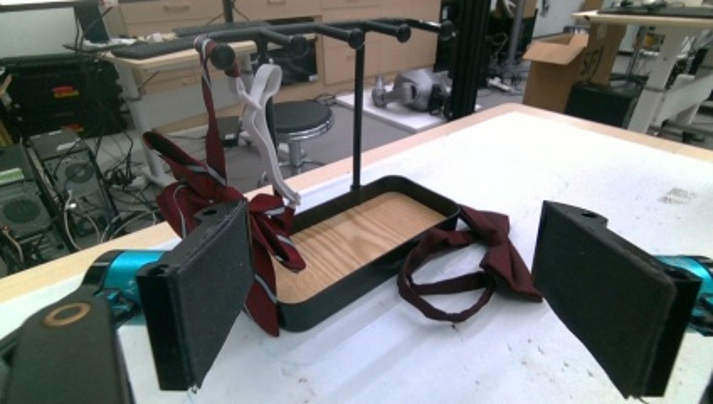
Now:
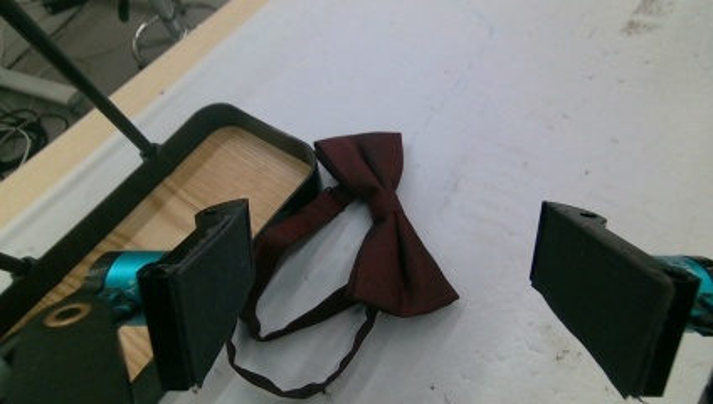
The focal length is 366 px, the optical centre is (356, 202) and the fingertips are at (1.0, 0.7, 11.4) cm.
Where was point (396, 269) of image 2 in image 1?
[509, 266]
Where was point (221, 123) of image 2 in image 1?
[392, 188]
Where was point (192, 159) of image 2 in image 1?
[372, 201]
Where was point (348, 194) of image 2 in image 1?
[475, 235]
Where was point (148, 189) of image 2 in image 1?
[344, 209]
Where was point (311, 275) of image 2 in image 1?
[445, 271]
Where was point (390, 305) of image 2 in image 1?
[507, 277]
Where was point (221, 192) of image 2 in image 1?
[390, 218]
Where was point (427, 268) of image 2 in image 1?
[527, 274]
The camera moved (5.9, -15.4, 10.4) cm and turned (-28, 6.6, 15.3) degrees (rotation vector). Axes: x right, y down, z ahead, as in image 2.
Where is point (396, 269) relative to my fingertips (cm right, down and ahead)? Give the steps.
Same point in image 1: (509, 266)
Lens distortion: small
With the camera's turn undone = (509, 266) rotated by (28, -6.6, -15.3) degrees = (456, 46)
Shift in y = 46 - 269 = -223 px
Pixels from centre = 46 - 202 = -156 px
Depth = (focal length * move down - pixels from centre * move ahead) / shift = (366 * (-15.4) - (-156) * 10.4) / (-223) = (-5636.4 - (-1622.4)) / (-223) = -4014 / (-223) = 18.0 cm
Right of the camera = (x - centre x) * depth / focal length = (396 - 356) * 18.0 / 366 = 2.0 cm
Down from the camera = (y - centre y) * depth / focal length = (269 - 202) * 18.0 / 366 = 3.3 cm
Offset = (right, down, depth) - fingertips = (2.0, 3.3, 18.0) - (1.0, 0.7, 11.4) = (1.0, 2.6, 6.6) cm
Would the fingertips close on that exact spot? no
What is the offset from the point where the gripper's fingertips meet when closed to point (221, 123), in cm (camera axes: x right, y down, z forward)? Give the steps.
Same point in image 1: (392, 188)
Lens distortion: small
With the camera's turn undone = (392, 188) rotated by (28, -6.6, -15.3) degrees = (319, -13)
Shift in y = -13 - 123 = -136 px
Pixels from centre = -13 - 202 = -215 px
Depth = (focal length * move down - pixels from centre * move ahead) / shift = (366 * (-15.4) - (-215) * 10.4) / (-136) = (-5636.4 - (-2236)) / (-136) = -3400.4 / (-136) = 25.0 cm
Right of the camera = (x - centre x) * depth / focal length = (221 - 356) * 25.0 / 366 = -9.2 cm
Down from the camera = (y - centre y) * depth / focal length = (123 - 202) * 25.0 / 366 = -5.4 cm
Offset = (right, down, depth) - fingertips = (-9.2, -5.4, 25.0) - (1.0, 0.7, 11.4) = (-10.2, -6.1, 13.6) cm
Would the fingertips close on that exact spot? no
